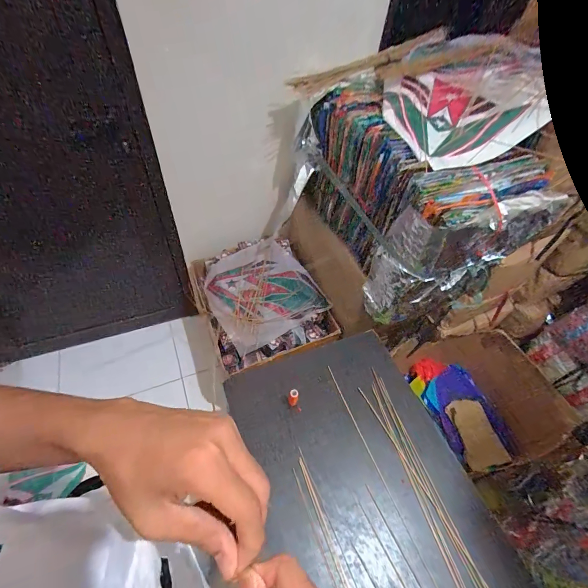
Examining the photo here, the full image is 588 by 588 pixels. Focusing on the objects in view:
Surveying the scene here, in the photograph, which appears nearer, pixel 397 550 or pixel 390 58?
pixel 397 550

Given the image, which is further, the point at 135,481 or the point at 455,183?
the point at 455,183

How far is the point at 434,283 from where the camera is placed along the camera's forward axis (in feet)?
2.693

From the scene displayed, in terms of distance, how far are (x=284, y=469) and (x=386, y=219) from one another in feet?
1.998

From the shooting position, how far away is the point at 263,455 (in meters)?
0.631

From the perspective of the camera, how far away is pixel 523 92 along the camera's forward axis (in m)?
0.758

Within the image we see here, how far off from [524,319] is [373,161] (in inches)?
45.15

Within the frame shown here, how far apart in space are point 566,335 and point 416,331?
601 millimetres

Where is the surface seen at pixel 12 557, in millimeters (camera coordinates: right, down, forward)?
(-168, 157, 190)

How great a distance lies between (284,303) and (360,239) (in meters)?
0.384

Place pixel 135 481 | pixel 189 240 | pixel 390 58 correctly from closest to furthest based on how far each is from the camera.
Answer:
pixel 135 481
pixel 390 58
pixel 189 240

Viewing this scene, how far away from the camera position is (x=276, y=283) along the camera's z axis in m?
1.232

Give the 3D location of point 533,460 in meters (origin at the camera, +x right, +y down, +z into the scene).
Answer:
(0.852, 0.590, 1.134)

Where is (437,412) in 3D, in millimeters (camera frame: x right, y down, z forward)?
(540, 445, 1200)

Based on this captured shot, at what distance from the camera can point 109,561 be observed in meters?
0.266

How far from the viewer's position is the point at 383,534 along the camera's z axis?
1.851ft

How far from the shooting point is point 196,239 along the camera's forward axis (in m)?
1.262

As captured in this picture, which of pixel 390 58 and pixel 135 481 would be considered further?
pixel 390 58

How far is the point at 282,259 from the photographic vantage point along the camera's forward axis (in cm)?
132.6

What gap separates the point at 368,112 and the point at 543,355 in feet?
4.009

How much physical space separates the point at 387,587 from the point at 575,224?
1.195 meters

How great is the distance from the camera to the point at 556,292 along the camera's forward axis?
134.1 cm

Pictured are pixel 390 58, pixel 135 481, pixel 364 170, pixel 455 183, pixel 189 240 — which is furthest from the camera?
pixel 189 240
